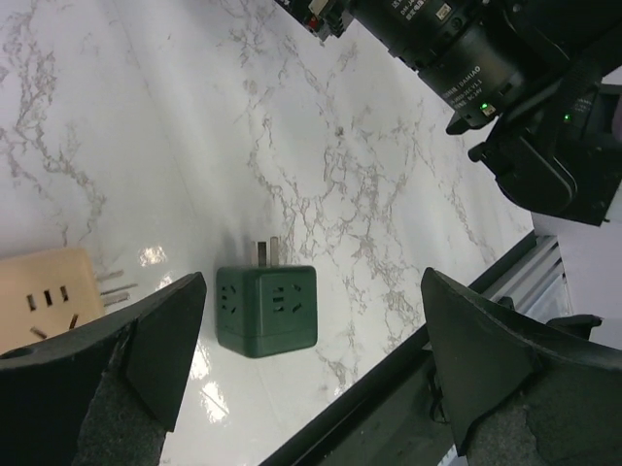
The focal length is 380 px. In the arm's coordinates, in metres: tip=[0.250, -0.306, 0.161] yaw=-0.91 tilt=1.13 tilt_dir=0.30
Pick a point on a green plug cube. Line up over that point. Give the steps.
Green plug cube: pixel (267, 311)
Spot straight below the gripper: (186, 283)
Offset right in the image ≈ 0.034 m
Offset up in the image ≈ -0.018 m
Image right, in the arm's axes = (cos(yaw), sin(yaw)) = (cos(-0.91), sin(-0.91)) = (0.614, -0.790)
Image up, in the arm's axes = (-sin(yaw), cos(yaw)) = (0.790, 0.614)
Move = offset right × image right + offset up × image up = 0.034 × (0.614, -0.790) + (-0.018) × (0.790, 0.614) = (0.007, -0.038) m
Target = tip + move = (0.250, -0.306) + (0.007, -0.038) = (0.257, -0.344) m
Length of the move = √(0.007² + (-0.038)²) = 0.039 m
Lined up already (within 0.02 m)? 0.039 ≥ 0.02, so no
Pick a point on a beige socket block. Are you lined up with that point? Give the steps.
Beige socket block: pixel (44, 291)
Spot straight below the gripper: (186, 283)
Offset right in the image ≈ -0.083 m
Offset up in the image ≈ -0.005 m
Image right, in the arm's axes = (cos(yaw), sin(yaw)) = (cos(-0.91), sin(-0.91)) = (0.614, -0.790)
Image up, in the arm's axes = (-sin(yaw), cos(yaw)) = (0.790, 0.614)
Move = offset right × image right + offset up × image up = -0.083 × (0.614, -0.790) + (-0.005) × (0.790, 0.614) = (-0.055, 0.062) m
Target = tip + move = (0.250, -0.306) + (-0.055, 0.062) = (0.195, -0.244) m
Length of the move = √((-0.055)² + 0.062²) = 0.083 m
Lined up (within 0.02 m)? 0.083 ≥ 0.02, so no
